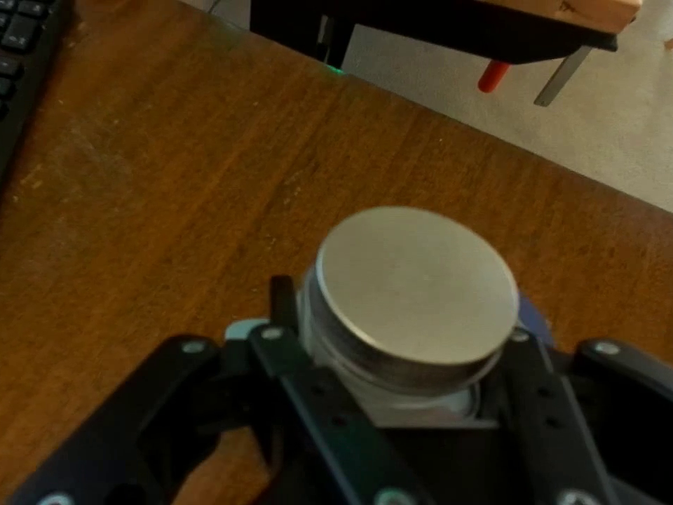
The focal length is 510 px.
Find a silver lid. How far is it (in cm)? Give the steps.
Position in the image: (414, 278)
Endpoints: (319, 252), (502, 343)
Size in pixels = √((502 − 319)² + (343 − 252)²) = 204 px
True size ≈ 4.2 cm
Distance from the camera = focal length × true size / size in pixels = 510 × 4.2 / 204 = 10.5 cm
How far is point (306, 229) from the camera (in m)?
0.34
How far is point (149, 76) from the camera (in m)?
0.40
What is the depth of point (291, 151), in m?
0.37
